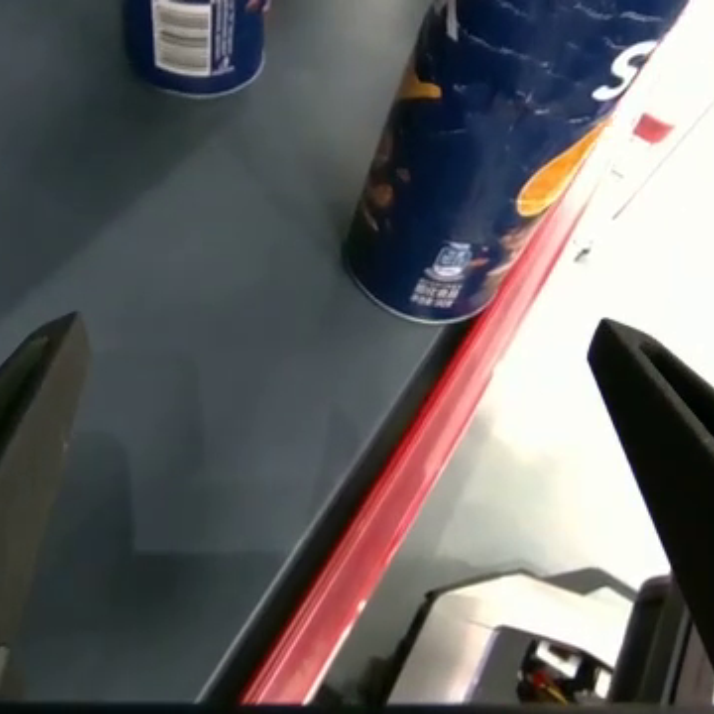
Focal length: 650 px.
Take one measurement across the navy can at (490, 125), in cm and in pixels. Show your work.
Actual size ≈ 6.2 cm
Edge pixels: (405, 70), (571, 178)
Size in the image = √((571 − 405)² + (178 − 70)²) = 198 px
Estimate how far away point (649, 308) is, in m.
1.499
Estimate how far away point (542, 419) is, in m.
1.242
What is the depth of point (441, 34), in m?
0.181
